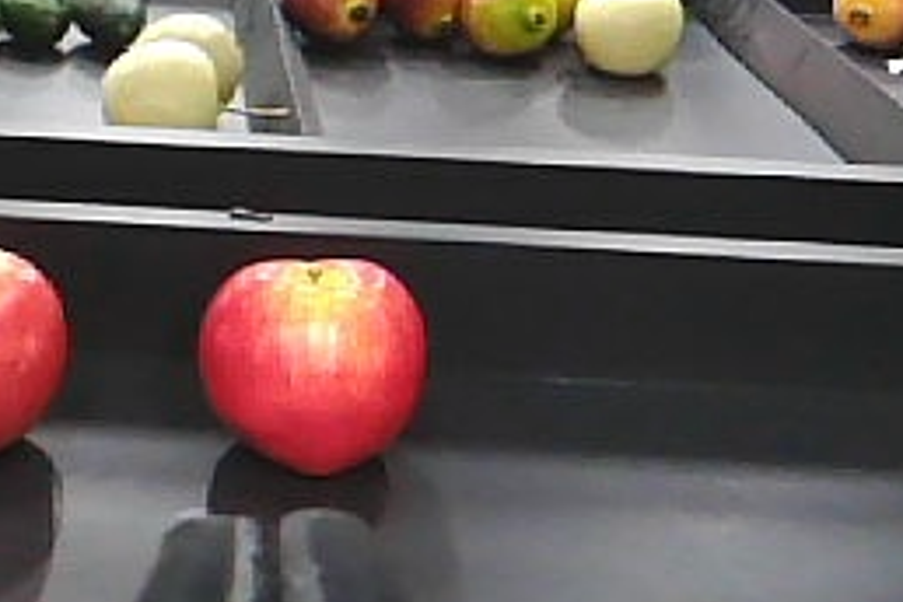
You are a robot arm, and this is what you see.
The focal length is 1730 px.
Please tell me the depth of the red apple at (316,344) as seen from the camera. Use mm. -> Approximately 710 mm.
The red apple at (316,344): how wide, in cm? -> 9.5 cm
